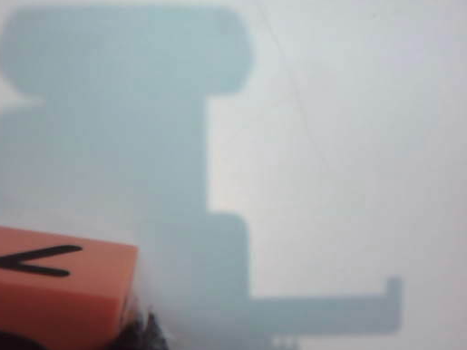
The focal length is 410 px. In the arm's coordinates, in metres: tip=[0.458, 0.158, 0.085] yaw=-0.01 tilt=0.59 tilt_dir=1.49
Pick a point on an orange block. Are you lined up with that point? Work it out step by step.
Orange block: at (14, 300)
Going straight down, the gripper lands at: (151, 275)
Offset right in the image ≈ -0.027 m
Offset up in the image ≈ 0.006 m (measured in the arm's xy plane; from this camera angle, the point appears below the landing spot)
Image right, in the arm's axes = (cos(yaw), sin(yaw)) = (cos(-0.01), sin(-0.01)) = (1.000, -0.010)
Image up, in the arm's axes = (-sin(yaw), cos(yaw)) = (0.010, 1.000)
Move = offset right * image right + offset up * image up = -0.027 * (1.000, -0.010) + 0.006 * (0.010, 1.000) = (-0.027, 0.006) m
Target = tip + move = (0.458, 0.158) + (-0.027, 0.006) = (0.431, 0.164) m
Length of the move = sqrt((-0.027)^2 + 0.006^2) = 0.028 m
Lined up (within 0.02 m)? 0.028 >= 0.02, so no
